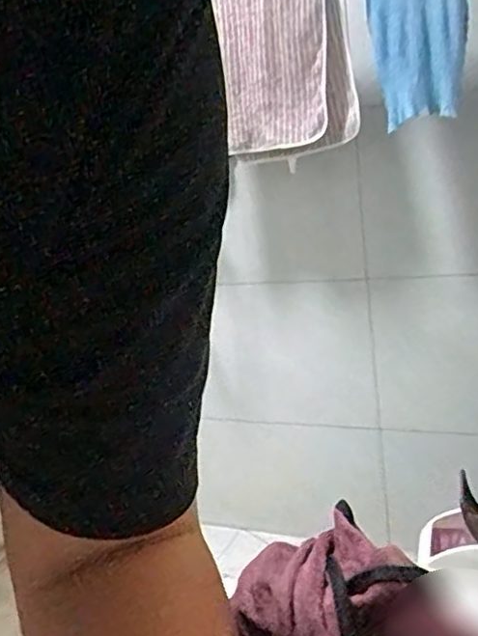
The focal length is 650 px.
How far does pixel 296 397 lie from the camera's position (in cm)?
171.8

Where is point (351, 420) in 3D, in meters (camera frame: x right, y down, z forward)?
(0.291, 0.264, 1.658)

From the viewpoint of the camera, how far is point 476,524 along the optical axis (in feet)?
3.996

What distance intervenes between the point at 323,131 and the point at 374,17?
221mm

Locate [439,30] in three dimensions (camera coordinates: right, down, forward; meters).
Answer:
(0.355, -0.508, 1.160)

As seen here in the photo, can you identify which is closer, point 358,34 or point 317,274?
point 358,34

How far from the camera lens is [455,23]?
1144 mm

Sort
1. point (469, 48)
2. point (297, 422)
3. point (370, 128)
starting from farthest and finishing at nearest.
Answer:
point (297, 422) → point (370, 128) → point (469, 48)

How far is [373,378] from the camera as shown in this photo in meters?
1.626

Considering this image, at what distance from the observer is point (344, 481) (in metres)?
1.644

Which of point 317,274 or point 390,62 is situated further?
point 317,274

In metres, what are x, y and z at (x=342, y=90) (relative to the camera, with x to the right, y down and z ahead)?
(0.202, -0.443, 1.281)

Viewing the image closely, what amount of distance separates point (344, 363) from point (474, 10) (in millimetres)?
851

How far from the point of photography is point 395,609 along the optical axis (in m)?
0.305

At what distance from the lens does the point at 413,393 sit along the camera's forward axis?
1.579 m

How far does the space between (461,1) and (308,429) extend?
1.037m

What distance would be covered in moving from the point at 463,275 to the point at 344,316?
1.024 feet

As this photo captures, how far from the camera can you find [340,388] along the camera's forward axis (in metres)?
1.669

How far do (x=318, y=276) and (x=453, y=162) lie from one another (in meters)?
0.445

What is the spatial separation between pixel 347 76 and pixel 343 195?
1.033ft

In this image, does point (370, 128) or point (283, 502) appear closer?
point (370, 128)

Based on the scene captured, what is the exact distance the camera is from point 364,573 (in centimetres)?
32.9

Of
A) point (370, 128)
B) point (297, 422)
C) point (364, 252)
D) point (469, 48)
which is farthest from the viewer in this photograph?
point (297, 422)
